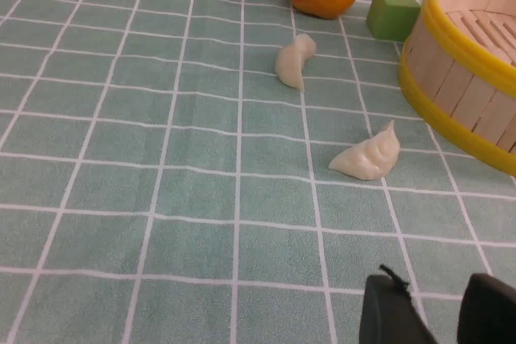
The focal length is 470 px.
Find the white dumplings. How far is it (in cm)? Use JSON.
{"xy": [294, 60], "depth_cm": 36.5}
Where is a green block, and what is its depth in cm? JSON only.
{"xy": [391, 18], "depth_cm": 42.4}
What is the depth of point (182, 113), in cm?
32.3
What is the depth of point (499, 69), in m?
0.30
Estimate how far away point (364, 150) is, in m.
0.30
